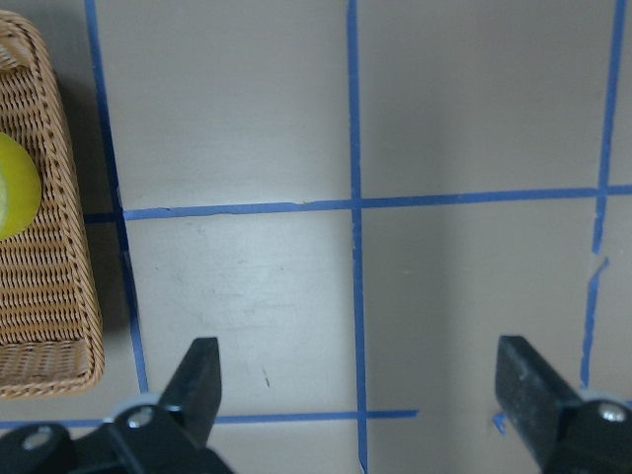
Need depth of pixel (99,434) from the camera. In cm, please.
9.9

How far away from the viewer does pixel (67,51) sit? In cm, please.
42.5

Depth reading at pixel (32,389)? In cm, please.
43.1

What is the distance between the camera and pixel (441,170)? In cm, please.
44.4

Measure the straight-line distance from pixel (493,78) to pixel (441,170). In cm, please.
9.4

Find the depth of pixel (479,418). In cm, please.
50.6

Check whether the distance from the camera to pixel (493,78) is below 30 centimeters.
No

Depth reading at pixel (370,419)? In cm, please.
50.9

